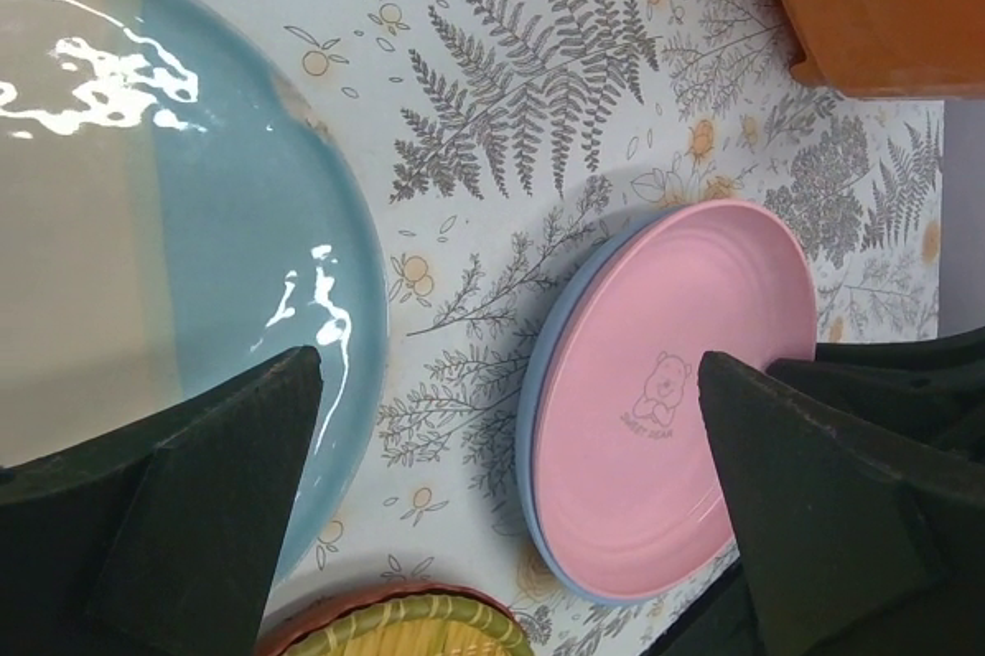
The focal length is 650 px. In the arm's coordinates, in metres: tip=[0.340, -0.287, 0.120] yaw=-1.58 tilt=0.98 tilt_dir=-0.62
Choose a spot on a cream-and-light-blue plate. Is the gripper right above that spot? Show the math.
Cream-and-light-blue plate: pixel (167, 215)
Spot straight below the gripper: (353, 318)
Error right in the picture ~ -0.052 m
Error up in the picture ~ 0.034 m
Picture right, in the arm's axes = (cos(yaw), sin(yaw)) = (cos(-1.58), sin(-1.58)) = (-0.009, -1.000)
Picture up, in the arm's axes = (-sin(yaw), cos(yaw)) = (1.000, -0.009)
Move = error right * picture right + error up * picture up = -0.052 * (-0.009, -1.000) + 0.034 * (1.000, -0.009) = (0.034, 0.052) m
Goal = tip + move = (0.340, -0.287) + (0.034, 0.052) = (0.374, -0.235) m
Length of the move = sqrt(0.034**2 + 0.052**2) = 0.062 m
Lined up (within 0.02 m)? 0.062 >= 0.02, so no
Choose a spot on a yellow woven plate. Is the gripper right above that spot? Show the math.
Yellow woven plate: pixel (414, 645)
Spot straight below the gripper: (353, 318)
Error right in the picture ~ 0.026 m
Error up in the picture ~ -0.133 m
Picture right, in the arm's axes = (cos(yaw), sin(yaw)) = (cos(-1.58), sin(-1.58)) = (-0.009, -1.000)
Picture up, in the arm's axes = (-sin(yaw), cos(yaw)) = (1.000, -0.009)
Move = error right * picture right + error up * picture up = 0.026 * (-0.009, -1.000) + (-0.133) * (1.000, -0.009) = (-0.133, -0.025) m
Goal = tip + move = (0.340, -0.287) + (-0.133, -0.025) = (0.207, -0.312) m
Length of the move = sqrt((-0.133)**2 + (-0.025)**2) = 0.135 m
Lined up (within 0.02 m)? 0.135 >= 0.02, so no
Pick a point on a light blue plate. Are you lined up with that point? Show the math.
Light blue plate: pixel (531, 431)
Spot straight below the gripper: (353, 318)
Error right in the picture ~ 0.071 m
Error up in the picture ~ -0.052 m
Picture right, in the arm's axes = (cos(yaw), sin(yaw)) = (cos(-1.58), sin(-1.58)) = (-0.009, -1.000)
Picture up, in the arm's axes = (-sin(yaw), cos(yaw)) = (1.000, -0.009)
Move = error right * picture right + error up * picture up = 0.071 * (-0.009, -1.000) + (-0.052) * (1.000, -0.009) = (-0.053, -0.071) m
Goal = tip + move = (0.340, -0.287) + (-0.053, -0.071) = (0.287, -0.358) m
Length of the move = sqrt((-0.053)**2 + (-0.071)**2) = 0.089 m
Lined up (within 0.02 m)? 0.089 >= 0.02, so no
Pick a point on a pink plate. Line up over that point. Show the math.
Pink plate: pixel (676, 381)
Spot straight below the gripper: (353, 318)
Error right in the picture ~ 0.183 m
Error up in the picture ~ -0.054 m
Picture right, in the arm's axes = (cos(yaw), sin(yaw)) = (cos(-1.58), sin(-1.58)) = (-0.009, -1.000)
Picture up, in the arm's axes = (-sin(yaw), cos(yaw)) = (1.000, -0.009)
Move = error right * picture right + error up * picture up = 0.183 * (-0.009, -1.000) + (-0.054) * (1.000, -0.009) = (-0.056, -0.183) m
Goal = tip + move = (0.340, -0.287) + (-0.056, -0.183) = (0.284, -0.470) m
Length of the move = sqrt((-0.056)**2 + (-0.183)**2) = 0.191 m
Lined up before moving (within 0.02 m)? 0.191 >= 0.02, so no
